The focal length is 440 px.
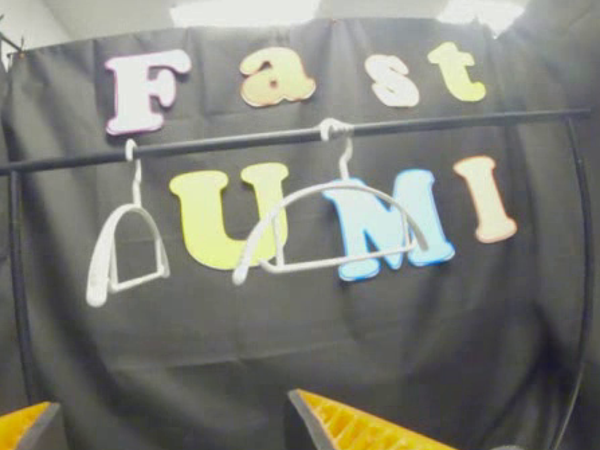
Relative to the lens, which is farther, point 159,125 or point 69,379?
point 159,125

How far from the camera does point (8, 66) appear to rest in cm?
109.9

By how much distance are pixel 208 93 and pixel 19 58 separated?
0.681 metres

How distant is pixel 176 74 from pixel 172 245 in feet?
2.032

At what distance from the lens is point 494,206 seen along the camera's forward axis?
4.250 ft

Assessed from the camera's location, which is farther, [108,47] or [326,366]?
[108,47]

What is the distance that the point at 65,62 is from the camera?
1147mm

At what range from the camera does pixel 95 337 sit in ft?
3.195

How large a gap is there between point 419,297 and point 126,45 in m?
1.274

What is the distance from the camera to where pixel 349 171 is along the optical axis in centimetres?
124.5

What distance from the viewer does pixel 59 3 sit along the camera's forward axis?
2.139 metres

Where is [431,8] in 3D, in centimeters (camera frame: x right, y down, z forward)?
(122.7, -189.1, 301.3)

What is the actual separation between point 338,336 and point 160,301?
1.562 ft

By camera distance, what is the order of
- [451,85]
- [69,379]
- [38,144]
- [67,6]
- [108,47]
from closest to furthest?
[69,379]
[38,144]
[108,47]
[451,85]
[67,6]

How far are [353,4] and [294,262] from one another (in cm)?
267.2

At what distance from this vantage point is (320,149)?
1267mm

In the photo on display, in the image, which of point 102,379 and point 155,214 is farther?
point 155,214

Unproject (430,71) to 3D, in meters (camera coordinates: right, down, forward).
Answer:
(0.506, -0.589, 1.420)

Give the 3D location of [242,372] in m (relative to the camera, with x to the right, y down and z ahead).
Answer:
(-0.122, 0.425, 1.027)

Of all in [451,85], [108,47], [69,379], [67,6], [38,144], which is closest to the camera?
[69,379]

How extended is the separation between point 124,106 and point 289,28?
667mm

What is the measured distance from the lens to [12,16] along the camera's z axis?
1.565 m

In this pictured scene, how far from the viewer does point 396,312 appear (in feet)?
3.771
